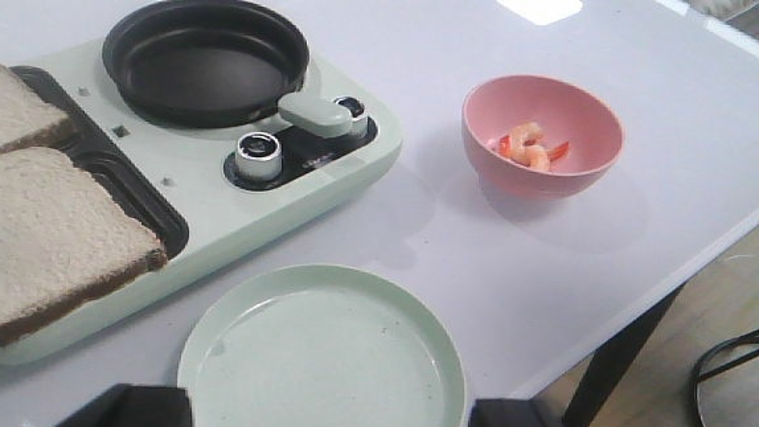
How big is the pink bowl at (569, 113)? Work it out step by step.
Real size ≈ 13.4 cm
Edge pixels: (463, 137), (622, 137)
Apparent size = 622 − 463 = 159 px
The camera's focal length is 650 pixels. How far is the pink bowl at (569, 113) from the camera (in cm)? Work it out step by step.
Distance = focal length × real size / apparent size = 650 × 13.4 / 159 = 54.8 cm
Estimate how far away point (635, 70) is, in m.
0.71
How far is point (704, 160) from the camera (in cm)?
62.3
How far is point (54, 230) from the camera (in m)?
0.41
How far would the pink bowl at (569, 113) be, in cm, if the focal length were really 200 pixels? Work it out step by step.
Distance = focal length × real size / apparent size = 200 × 13.4 / 159 = 16.9 cm
